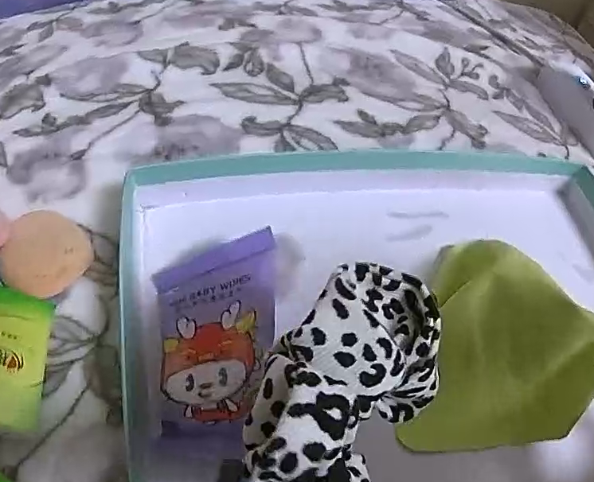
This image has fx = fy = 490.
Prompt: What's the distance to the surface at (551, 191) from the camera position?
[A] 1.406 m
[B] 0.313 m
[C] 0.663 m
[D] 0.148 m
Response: B

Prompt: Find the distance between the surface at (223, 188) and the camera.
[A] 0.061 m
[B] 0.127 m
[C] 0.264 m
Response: C

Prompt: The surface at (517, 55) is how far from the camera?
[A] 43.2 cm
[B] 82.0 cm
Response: A

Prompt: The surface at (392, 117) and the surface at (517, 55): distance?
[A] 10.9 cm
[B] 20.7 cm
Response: B

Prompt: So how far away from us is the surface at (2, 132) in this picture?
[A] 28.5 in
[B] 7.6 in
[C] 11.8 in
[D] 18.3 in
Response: C

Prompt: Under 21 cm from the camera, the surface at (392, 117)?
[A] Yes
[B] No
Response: B

